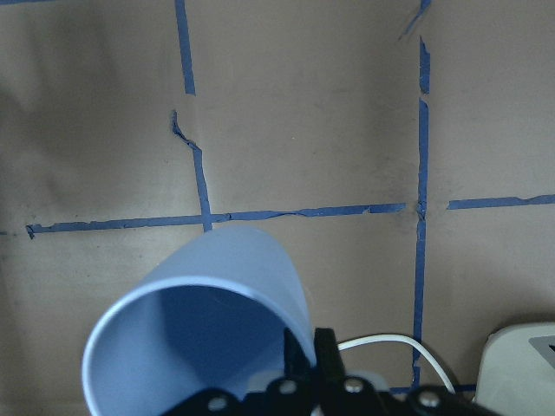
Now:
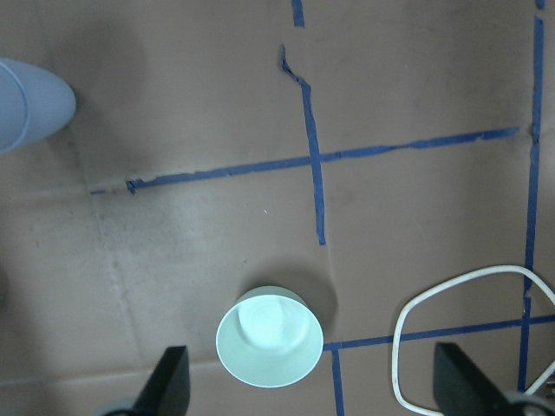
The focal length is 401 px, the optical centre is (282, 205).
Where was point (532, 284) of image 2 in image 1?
[420, 355]
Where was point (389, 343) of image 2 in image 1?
hidden
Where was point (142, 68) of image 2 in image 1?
[42, 122]
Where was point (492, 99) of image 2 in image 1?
[378, 175]
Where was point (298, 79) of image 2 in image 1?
[189, 142]
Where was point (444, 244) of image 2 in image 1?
[333, 309]
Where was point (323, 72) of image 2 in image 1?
[214, 138]
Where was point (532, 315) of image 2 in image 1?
[420, 384]
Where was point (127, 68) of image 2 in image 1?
[27, 121]
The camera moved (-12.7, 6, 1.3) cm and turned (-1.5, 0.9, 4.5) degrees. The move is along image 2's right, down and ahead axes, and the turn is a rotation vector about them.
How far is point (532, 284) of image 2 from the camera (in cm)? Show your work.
Same point in image 1: (420, 355)
Lens distortion: small
Corrected for the turn = (420, 355) rotated by (1.5, -0.9, -4.5) degrees = (423, 332)
Shift in x = 423 - 532 = -109 px
Pixels from centre = 423 - 282 = 141 px
Depth = (focal length * move right - pixels from centre * move ahead) / shift = (401 * (-12.7) - 141 * 1.3) / (-109) = (-5092.7 - 183.3) / (-109) = -5276 / (-109) = 48.4 cm
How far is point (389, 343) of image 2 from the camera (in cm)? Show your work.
Same point in image 1: hidden, so can't triangulate
Depth by eye ≈ 50.0 cm
